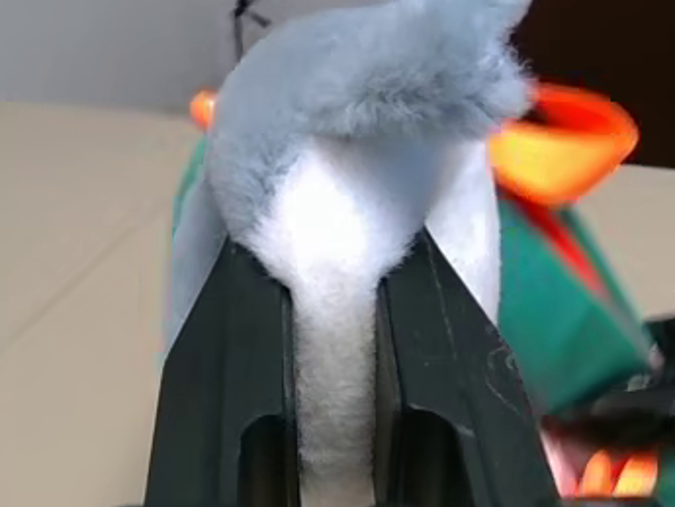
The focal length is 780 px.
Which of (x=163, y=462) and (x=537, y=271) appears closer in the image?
(x=163, y=462)

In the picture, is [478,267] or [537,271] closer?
[478,267]

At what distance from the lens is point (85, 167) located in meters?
0.772

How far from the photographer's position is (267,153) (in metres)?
0.099

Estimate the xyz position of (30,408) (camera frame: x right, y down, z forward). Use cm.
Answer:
(-18.8, 9.5, 46.7)

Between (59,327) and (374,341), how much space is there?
48.2 centimetres

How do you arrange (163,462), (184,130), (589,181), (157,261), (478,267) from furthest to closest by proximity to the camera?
1. (184,130)
2. (157,261)
3. (589,181)
4. (478,267)
5. (163,462)

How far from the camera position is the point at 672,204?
27.71 inches

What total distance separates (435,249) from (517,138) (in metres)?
0.141

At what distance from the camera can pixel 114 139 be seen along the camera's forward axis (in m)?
0.834

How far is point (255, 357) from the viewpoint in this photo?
0.086 meters

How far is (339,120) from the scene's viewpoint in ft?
0.317

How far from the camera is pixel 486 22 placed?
95 mm

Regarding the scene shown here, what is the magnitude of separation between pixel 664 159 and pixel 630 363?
2.362 metres

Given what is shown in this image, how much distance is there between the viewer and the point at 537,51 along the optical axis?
2.335 m

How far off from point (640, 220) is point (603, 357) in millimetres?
461

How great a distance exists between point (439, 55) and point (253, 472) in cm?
5.2

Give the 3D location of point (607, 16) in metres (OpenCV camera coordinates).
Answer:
(0.762, -0.674, 2.226)

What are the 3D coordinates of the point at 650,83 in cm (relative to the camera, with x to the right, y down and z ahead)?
(90.2, -49.7, 229.9)

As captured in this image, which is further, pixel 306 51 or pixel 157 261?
pixel 157 261

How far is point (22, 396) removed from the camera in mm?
476

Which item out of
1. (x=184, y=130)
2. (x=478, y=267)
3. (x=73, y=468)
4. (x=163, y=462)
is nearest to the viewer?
(x=163, y=462)
